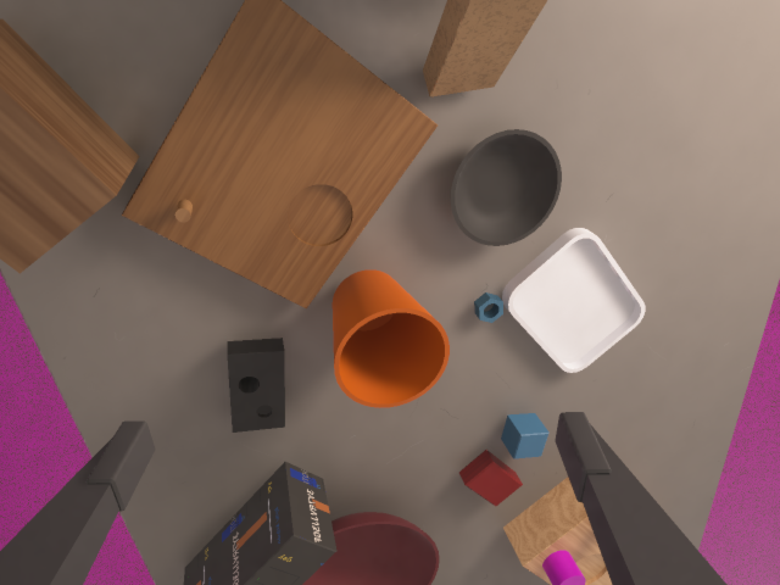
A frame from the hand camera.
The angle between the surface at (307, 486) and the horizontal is 90 degrees.
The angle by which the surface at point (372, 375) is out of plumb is 9 degrees.
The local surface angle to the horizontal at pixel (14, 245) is 0 degrees.
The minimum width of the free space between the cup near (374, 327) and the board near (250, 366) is 0.038 m.
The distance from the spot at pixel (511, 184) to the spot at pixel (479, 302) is 0.091 m.
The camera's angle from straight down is 31 degrees.
